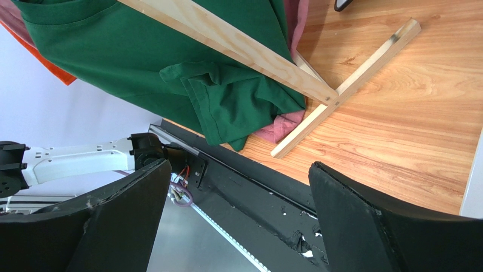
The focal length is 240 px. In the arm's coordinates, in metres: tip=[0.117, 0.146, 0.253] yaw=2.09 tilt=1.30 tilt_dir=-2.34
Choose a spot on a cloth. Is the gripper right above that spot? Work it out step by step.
Cloth: at (98, 38)
Where the gripper would land: (375, 187)
Error right in the image: about -0.217 m
Error up in the image: about 0.192 m
Image right, in the arm's axes = (cos(yaw), sin(yaw)) = (cos(2.09), sin(2.09)) = (-0.496, 0.868)
Image up, in the arm's axes = (-sin(yaw), cos(yaw)) = (-0.868, -0.496)
Move = error right * image right + error up * image up = -0.217 * (-0.496, 0.868) + 0.192 * (-0.868, -0.496) = (-0.059, -0.284) m
New position = tip + move = (0.117, 0.146) + (-0.059, -0.284) = (0.058, -0.138) m
Length of the move = sqrt((-0.059)^2 + (-0.284)^2) = 0.290 m
Lined up (within 0.02 m)? 0.290 >= 0.02, so no
